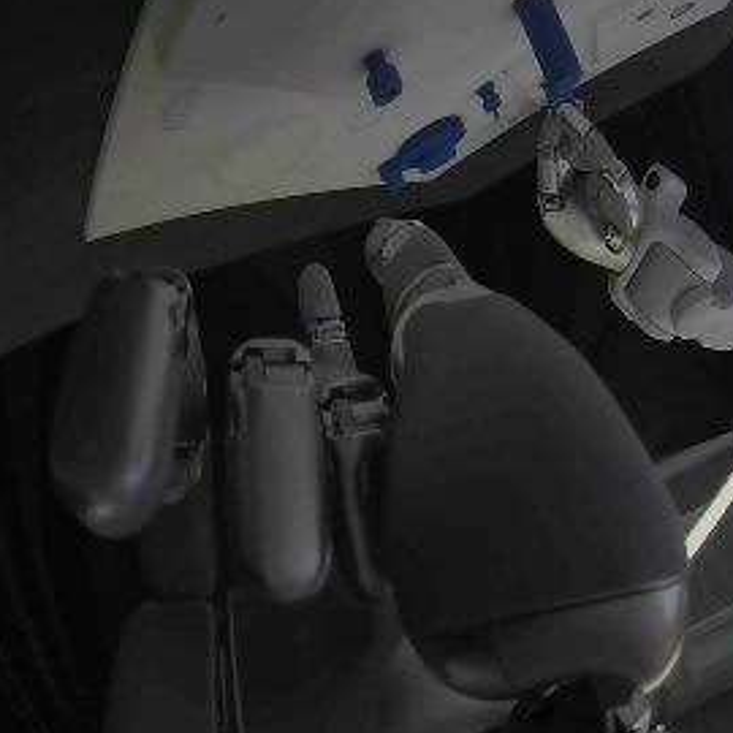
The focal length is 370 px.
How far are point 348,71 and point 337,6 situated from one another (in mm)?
36

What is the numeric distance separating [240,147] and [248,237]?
0.498ft

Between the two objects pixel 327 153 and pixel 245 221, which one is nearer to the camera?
pixel 327 153

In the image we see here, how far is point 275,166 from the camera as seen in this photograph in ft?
0.668

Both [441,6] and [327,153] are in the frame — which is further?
[327,153]

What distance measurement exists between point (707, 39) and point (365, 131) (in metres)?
0.482

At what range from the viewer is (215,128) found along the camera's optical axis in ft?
0.459

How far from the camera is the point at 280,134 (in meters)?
0.172

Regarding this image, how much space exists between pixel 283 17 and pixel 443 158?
0.749 ft

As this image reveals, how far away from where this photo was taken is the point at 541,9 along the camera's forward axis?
107 millimetres

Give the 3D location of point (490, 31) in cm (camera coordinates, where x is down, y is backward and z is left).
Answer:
(-12.1, -12.9, -5.3)

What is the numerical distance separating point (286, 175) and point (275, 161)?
26 mm

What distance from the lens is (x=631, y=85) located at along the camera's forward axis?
37.1cm

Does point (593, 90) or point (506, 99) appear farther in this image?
point (593, 90)

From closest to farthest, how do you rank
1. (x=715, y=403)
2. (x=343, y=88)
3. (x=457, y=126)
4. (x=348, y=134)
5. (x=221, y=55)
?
1. (x=221, y=55)
2. (x=343, y=88)
3. (x=348, y=134)
4. (x=457, y=126)
5. (x=715, y=403)

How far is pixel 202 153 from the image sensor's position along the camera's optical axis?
151 mm

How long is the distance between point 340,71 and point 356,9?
0.030 metres

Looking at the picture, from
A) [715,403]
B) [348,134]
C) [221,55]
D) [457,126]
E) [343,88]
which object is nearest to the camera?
[221,55]

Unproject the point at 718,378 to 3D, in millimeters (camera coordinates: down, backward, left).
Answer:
(64, -890, -1212)

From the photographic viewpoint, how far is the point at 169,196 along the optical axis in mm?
170

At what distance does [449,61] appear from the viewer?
0.145m

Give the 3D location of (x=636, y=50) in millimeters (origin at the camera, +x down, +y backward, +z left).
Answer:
(-240, -228, -251)

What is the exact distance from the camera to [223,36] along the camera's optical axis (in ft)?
0.260
